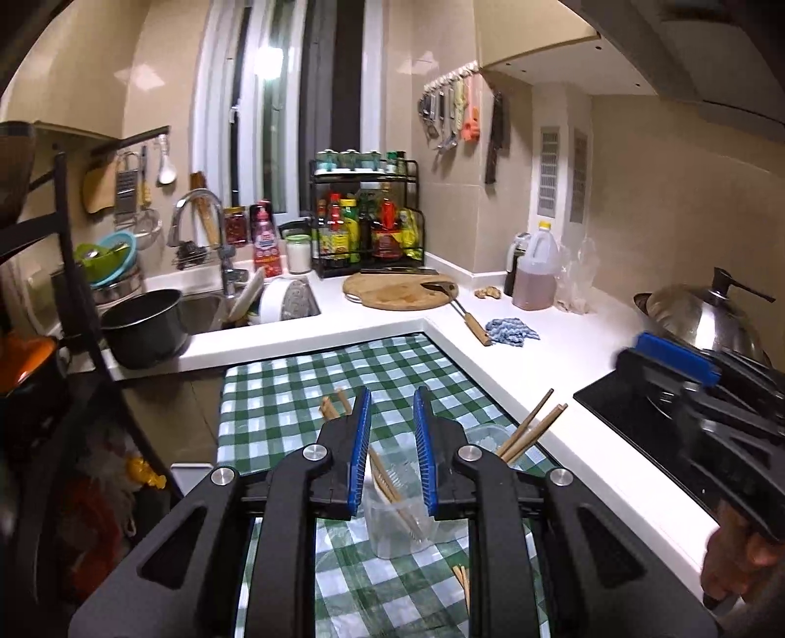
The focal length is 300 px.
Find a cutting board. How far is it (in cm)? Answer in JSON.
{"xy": [380, 291], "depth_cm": 85.3}
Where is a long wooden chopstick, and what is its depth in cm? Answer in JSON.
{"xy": [508, 444], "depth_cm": 23.8}
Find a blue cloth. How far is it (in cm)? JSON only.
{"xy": [505, 331], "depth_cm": 62.1}
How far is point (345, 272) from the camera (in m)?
1.038
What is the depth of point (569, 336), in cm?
65.3
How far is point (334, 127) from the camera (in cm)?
104.8
